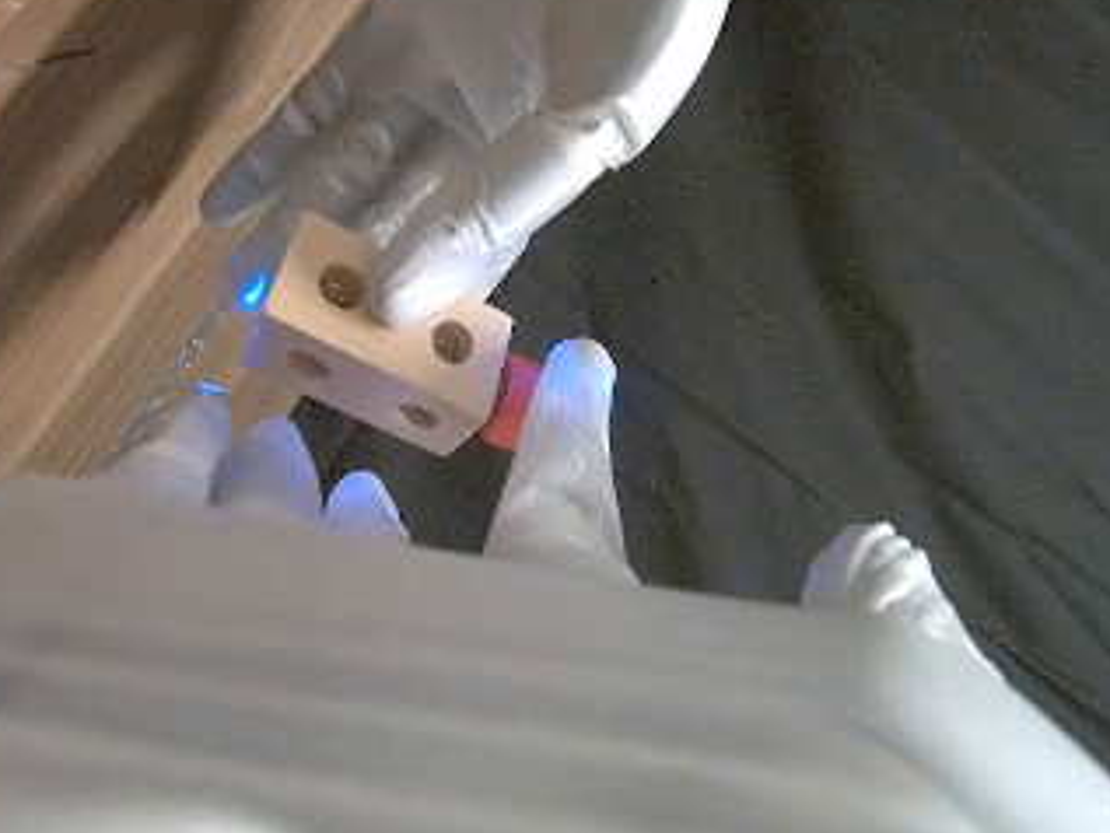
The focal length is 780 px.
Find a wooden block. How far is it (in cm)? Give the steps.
Pixel: (411, 379)
Endpoints: (273, 285), (495, 396)
Span in the image = √((495 − 273)² + (396 − 285)²) = 248 px
Actual span ≈ 6.1 cm
Distance = focal length × actual span ÷ span in the image = 780 × 6.1 ÷ 248 = 19.2 cm
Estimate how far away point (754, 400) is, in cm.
73.5
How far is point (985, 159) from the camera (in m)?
0.813
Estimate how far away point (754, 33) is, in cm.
81.0
